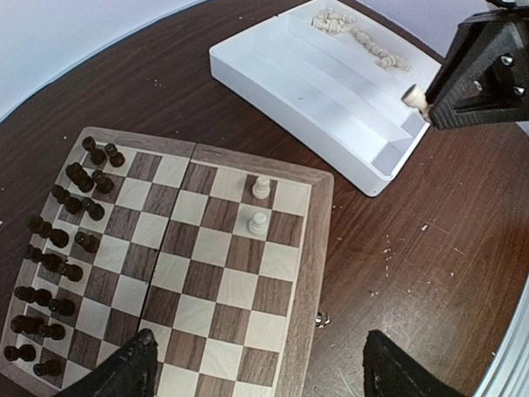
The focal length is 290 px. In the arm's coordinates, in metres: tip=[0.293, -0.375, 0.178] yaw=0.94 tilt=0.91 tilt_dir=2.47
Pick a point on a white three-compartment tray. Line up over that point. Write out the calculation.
White three-compartment tray: at (315, 81)
Spot straight below the gripper: (251, 342)
Offset right in the image ≈ 0.079 m
Offset up in the image ≈ 0.315 m
Image right, in the arm's axes = (cos(yaw), sin(yaw)) = (cos(0.94), sin(0.94)) = (0.590, 0.808)
Image up, in the arm's axes = (-sin(yaw), cos(yaw)) = (-0.808, 0.590)
Move = offset right * image right + offset up * image up = 0.079 * (0.590, 0.808) + 0.315 * (-0.808, 0.590) = (-0.208, 0.250) m
Goal = tip + move = (0.293, -0.375) + (-0.208, 0.250) = (0.085, -0.125) m
Distance to move = sqrt((-0.208)^2 + 0.250^2) = 0.325 m
Lined up before moving (within 0.02 m)? 0.325 >= 0.02, so no
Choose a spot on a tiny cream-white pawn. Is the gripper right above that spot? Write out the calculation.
Tiny cream-white pawn: at (261, 188)
Spot straight below the gripper: (251, 342)
Offset right in the image ≈ 0.006 m
Offset up in the image ≈ 0.131 m
Image right, in the arm's axes = (cos(yaw), sin(yaw)) = (cos(0.94), sin(0.94)) = (0.590, 0.808)
Image up, in the arm's axes = (-sin(yaw), cos(yaw)) = (-0.808, 0.590)
Move = offset right * image right + offset up * image up = 0.006 * (0.590, 0.808) + 0.131 * (-0.808, 0.590) = (-0.102, 0.082) m
Goal = tip + move = (0.293, -0.375) + (-0.102, 0.082) = (0.191, -0.293) m
Distance to move = sqrt((-0.102)^2 + 0.082^2) = 0.131 m
Lined up (within 0.02 m)? 0.131 >= 0.02, so no
